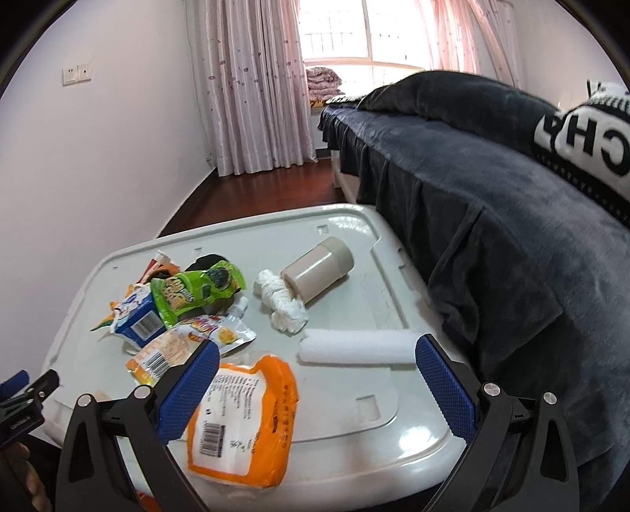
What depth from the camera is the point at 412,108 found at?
0.479 metres

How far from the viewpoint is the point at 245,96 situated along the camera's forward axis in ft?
4.564

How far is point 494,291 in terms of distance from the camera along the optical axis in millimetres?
170

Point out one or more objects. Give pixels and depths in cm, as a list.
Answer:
- white foam roll (358, 347): 21.4 cm
- beige cup (319, 272): 27.0 cm
- crumpled tissue (284, 303): 25.0 cm
- orange pouch (240, 422): 15.1 cm
- dark-covered bed (492, 189): 17.3 cm

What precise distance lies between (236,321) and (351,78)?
8.975ft

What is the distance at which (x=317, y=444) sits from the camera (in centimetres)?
16.5

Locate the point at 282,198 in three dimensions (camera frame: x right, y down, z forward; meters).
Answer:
(-0.218, -0.455, 1.420)

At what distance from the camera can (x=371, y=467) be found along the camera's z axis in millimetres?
143

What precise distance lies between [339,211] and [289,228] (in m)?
0.097

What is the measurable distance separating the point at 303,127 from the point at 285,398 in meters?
1.935

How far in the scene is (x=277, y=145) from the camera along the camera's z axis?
5.622ft

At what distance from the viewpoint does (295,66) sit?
130.2 centimetres

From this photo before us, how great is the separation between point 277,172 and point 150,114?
43.66 inches

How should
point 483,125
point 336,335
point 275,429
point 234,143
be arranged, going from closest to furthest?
point 275,429 < point 336,335 < point 483,125 < point 234,143

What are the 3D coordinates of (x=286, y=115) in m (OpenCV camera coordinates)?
(-0.242, -1.201, 1.552)

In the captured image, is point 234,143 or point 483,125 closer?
point 483,125

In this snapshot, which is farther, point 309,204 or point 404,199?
point 309,204

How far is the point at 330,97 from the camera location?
162.2 cm
